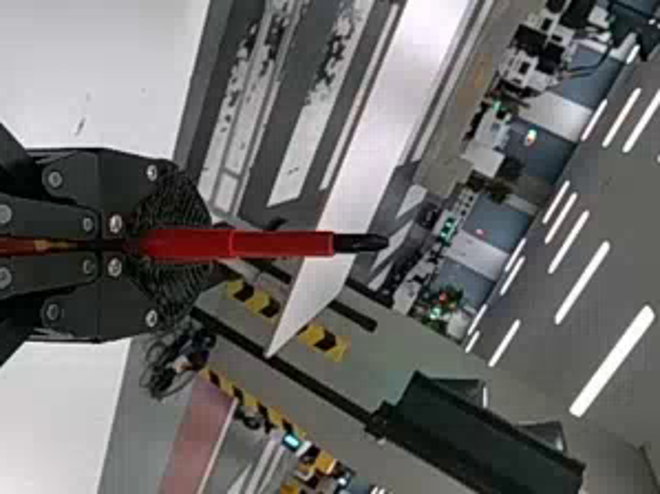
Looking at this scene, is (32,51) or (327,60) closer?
(32,51)

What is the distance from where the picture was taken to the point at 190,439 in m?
4.008

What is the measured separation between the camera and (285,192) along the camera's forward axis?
2980 millimetres

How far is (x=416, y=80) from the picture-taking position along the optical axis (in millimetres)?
1402

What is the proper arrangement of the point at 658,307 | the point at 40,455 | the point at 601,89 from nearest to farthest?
the point at 40,455, the point at 658,307, the point at 601,89

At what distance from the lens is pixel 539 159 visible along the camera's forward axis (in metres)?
13.174

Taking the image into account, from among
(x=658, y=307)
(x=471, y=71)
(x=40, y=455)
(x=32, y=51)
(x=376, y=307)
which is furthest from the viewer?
(x=471, y=71)

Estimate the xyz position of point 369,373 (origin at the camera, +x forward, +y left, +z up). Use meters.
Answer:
(2.773, -0.234, -0.737)

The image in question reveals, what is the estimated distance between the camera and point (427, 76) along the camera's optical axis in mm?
1479

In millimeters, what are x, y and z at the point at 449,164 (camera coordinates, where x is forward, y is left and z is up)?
(7247, -1835, 1273)

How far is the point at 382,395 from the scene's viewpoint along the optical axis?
8.808 feet

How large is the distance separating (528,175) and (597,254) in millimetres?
7797

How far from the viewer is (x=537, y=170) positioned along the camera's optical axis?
13.251 meters

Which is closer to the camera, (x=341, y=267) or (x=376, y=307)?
(x=341, y=267)

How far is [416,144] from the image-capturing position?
5.942m

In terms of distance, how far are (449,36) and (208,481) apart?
5.120 m

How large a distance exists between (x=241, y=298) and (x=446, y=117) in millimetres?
4757

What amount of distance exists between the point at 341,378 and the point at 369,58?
1.975m

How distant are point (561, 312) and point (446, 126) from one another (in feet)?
9.872

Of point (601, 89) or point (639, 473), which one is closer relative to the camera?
point (639, 473)

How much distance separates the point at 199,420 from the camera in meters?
3.971

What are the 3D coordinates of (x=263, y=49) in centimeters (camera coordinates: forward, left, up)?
(196.7, 26.8, 80.9)

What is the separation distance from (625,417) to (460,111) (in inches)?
190.72
